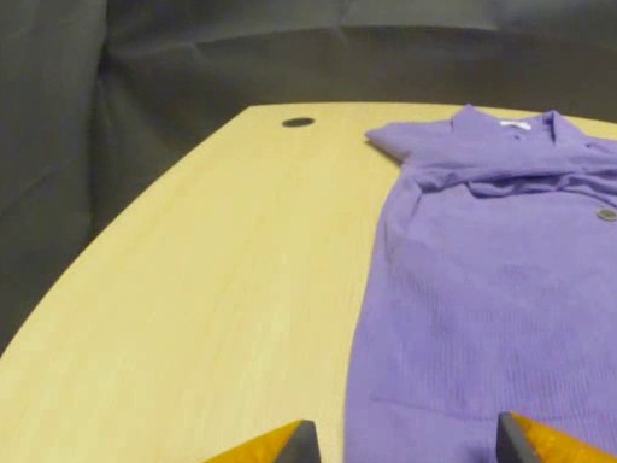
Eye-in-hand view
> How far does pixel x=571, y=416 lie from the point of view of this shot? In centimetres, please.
15.3
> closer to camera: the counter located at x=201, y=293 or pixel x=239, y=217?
counter located at x=201, y=293
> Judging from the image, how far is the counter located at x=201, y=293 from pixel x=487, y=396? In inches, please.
8.9
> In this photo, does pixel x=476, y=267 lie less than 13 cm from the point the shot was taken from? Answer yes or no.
no
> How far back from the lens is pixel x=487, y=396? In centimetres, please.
18.2
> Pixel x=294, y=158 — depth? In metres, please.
0.529
